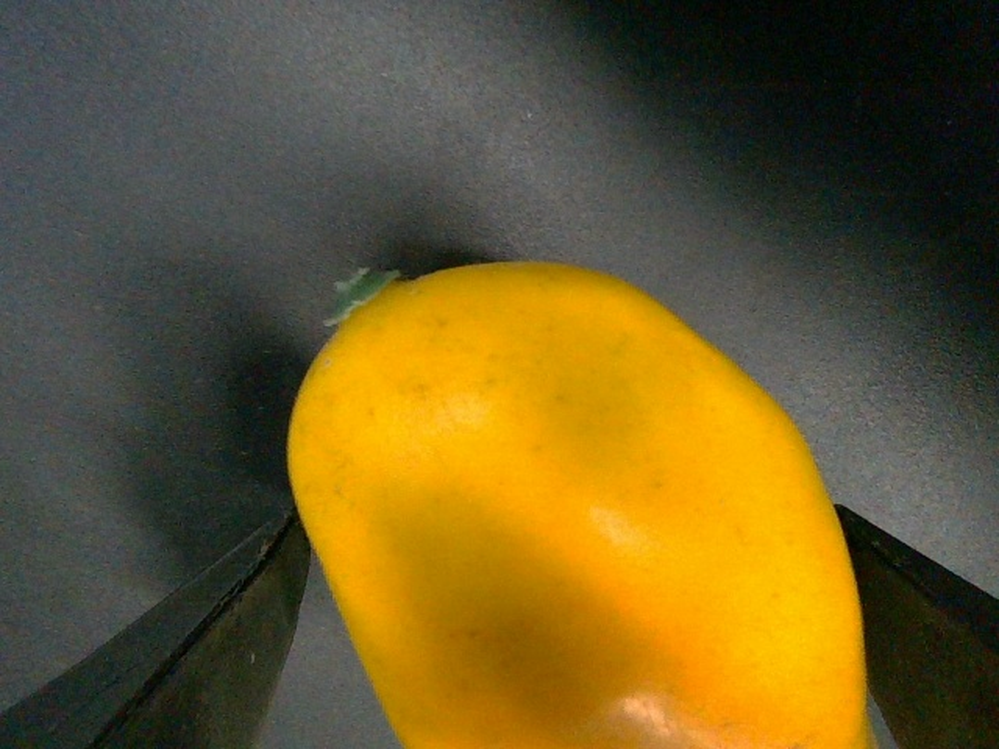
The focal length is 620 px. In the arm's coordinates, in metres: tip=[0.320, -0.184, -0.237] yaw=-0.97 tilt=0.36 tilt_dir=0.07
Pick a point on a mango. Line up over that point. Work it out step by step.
Mango: pixel (576, 515)
Where the gripper would land: (549, 521)
Gap right in the picture ≈ -0.006 m (as if seen from straight overhead; perspective puts the point's pixel right of the landing spot)
Gap up in the picture ≈ 0.015 m
Picture right, in the arm's axes = (cos(yaw), sin(yaw)) = (cos(-0.97), sin(-0.97)) = (0.565, -0.825)
Picture up, in the arm's axes = (-sin(yaw), cos(yaw)) = (0.825, 0.565)
Move = gap right × picture right + gap up × picture up = -0.006 × (0.565, -0.825) + 0.015 × (0.825, 0.565) = (0.009, 0.013) m
Goal = tip + move = (0.320, -0.184) + (0.009, 0.013) = (0.329, -0.171) m
Distance to move = √(0.009² + 0.013²) = 0.016 m
Lined up before moving (within 0.02 m)? 0.016 < 0.02, so yes
